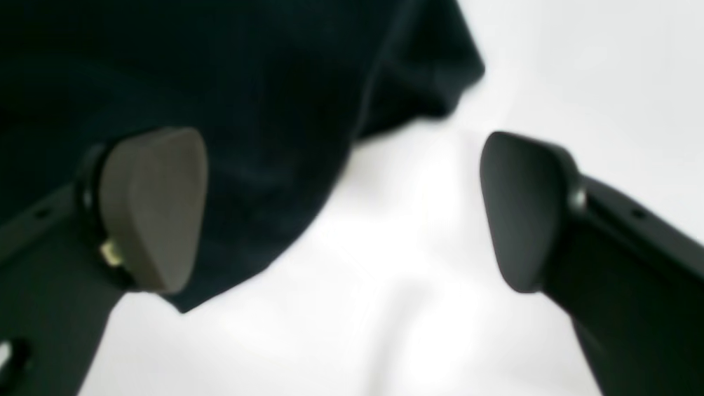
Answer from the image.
**Give me the range from the camera to the spot at (648, 38). No need to be exact.**
0.13 m

**What's the 3D distance the spot at (674, 74) to the spot at (602, 84)? No need to be exact.**
0.02 m

**Given the spot at (366, 237) and the spot at (621, 2), return the one farther from the camera.**
the spot at (366, 237)

**Judging by depth only, is the spot at (463, 364) nearer to the viewer than the spot at (602, 84)? Reply YES or NO.**
NO

